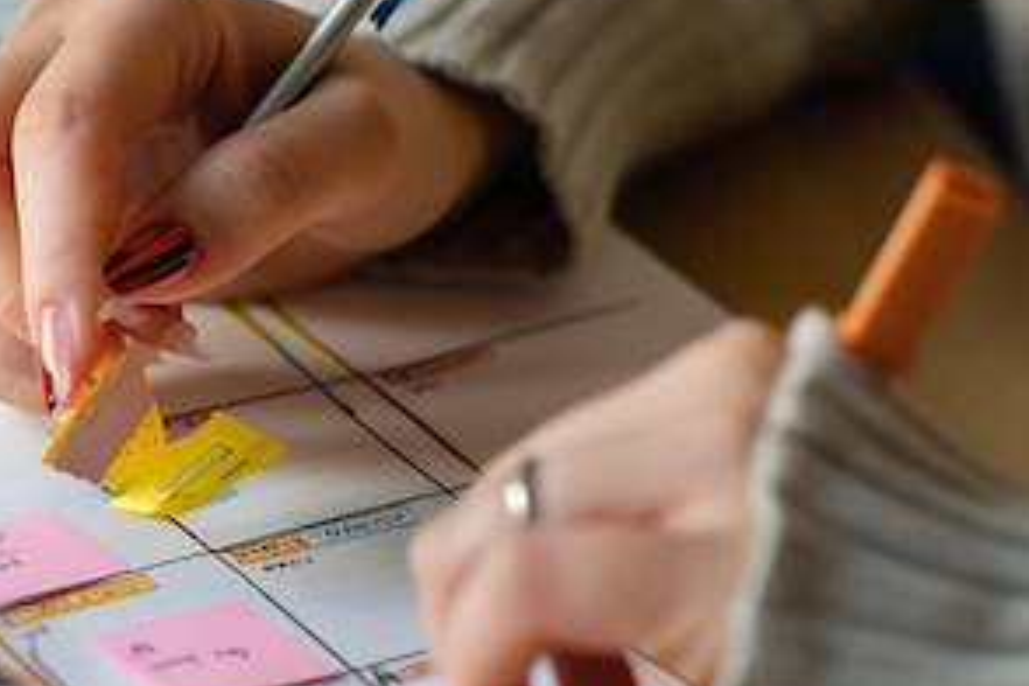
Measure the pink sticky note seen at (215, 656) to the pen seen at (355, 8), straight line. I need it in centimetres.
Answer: 12.9
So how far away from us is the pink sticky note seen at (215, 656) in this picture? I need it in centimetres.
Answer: 65.3
